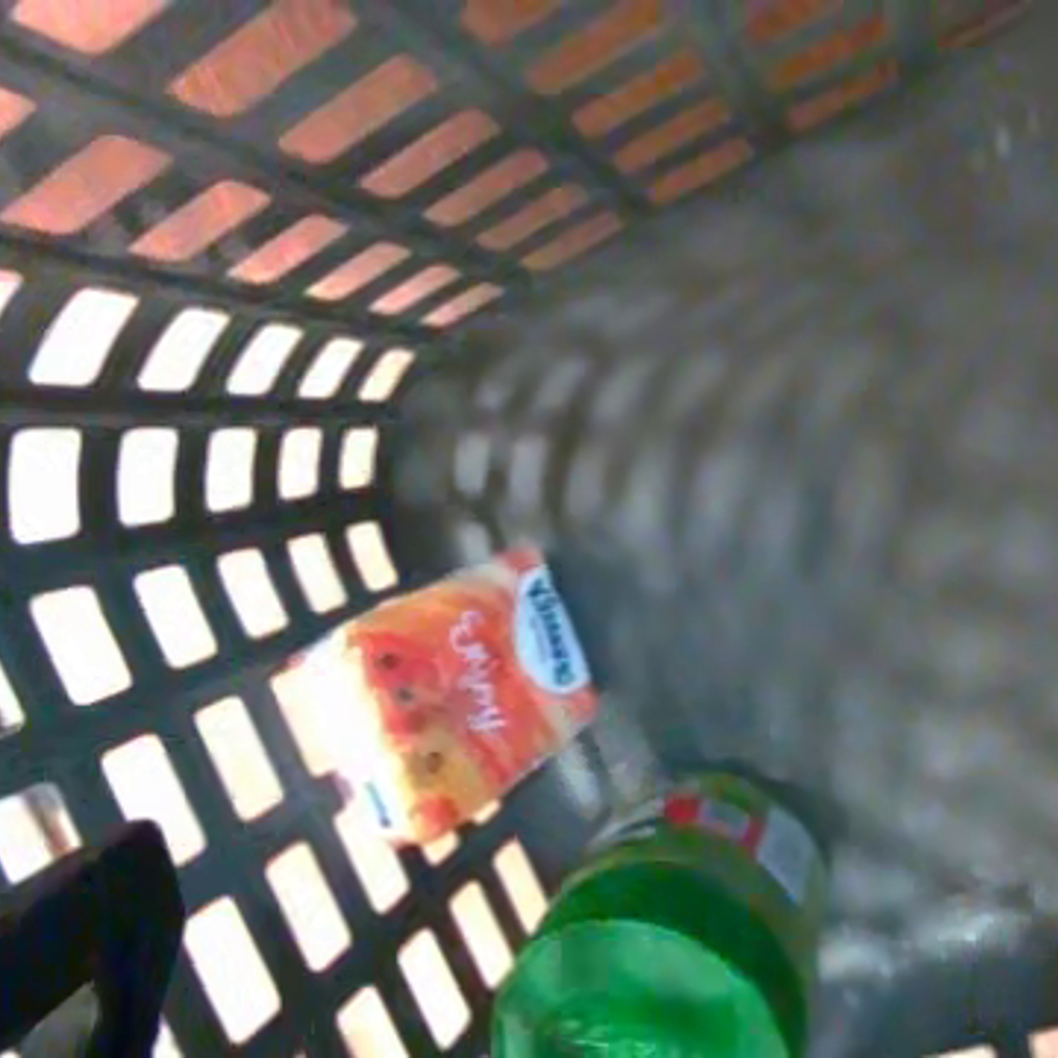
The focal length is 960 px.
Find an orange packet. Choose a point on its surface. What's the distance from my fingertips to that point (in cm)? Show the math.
Where the fingertips would meet: at (650, 869), depth ~ 9.5 cm
Orange packet: at (442, 686), depth ~ 22.4 cm
Ahead = object depth - fingertip depth = 22.4 - 9.5 = 12.9 cm
Right of the fingertips ~ -5.0 cm
Down from the fingertips ~ 0.3 cm
Total distance = sqrt(ahead**2 + right**2 + down**2) = sqrt(12.9**2 + (-5.0)**2 + 0.3**2) = 13.8 cm
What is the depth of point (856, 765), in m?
0.260
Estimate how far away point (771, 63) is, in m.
0.190
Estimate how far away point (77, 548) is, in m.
0.184
